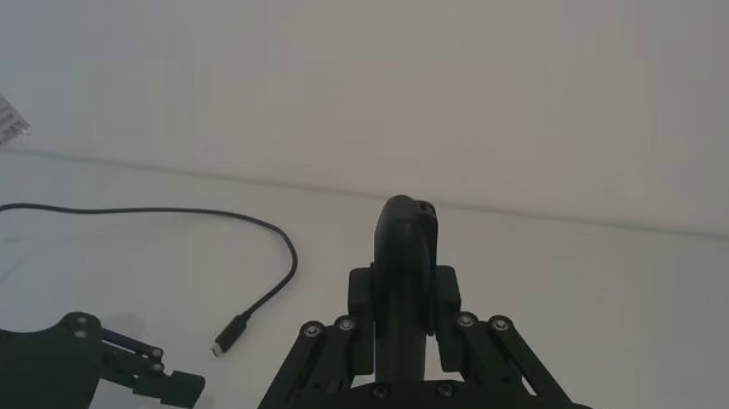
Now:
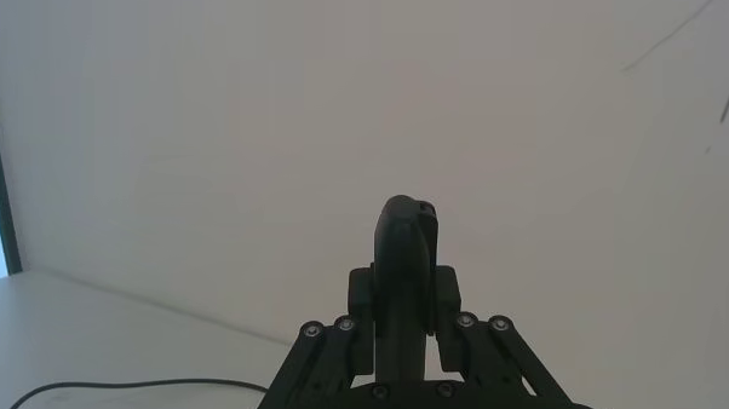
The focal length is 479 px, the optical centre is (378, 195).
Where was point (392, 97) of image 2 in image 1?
out of view
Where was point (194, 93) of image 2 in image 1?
out of view
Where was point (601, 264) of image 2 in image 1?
[564, 56]
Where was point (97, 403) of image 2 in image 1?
[66, 228]
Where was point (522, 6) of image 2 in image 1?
out of view
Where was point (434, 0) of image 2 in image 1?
out of view
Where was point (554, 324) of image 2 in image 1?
[517, 120]
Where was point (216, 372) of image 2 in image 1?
[186, 197]
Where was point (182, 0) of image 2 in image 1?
out of view
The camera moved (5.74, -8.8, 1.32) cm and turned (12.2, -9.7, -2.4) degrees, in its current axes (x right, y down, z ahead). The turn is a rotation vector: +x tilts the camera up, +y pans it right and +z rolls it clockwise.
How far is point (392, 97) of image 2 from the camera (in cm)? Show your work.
Match in image 1: out of view, so can't triangulate
Estimated depth: about 45.2 cm
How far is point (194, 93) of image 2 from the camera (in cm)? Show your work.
Match in image 1: out of view, so can't triangulate
Estimated depth: about 55.3 cm
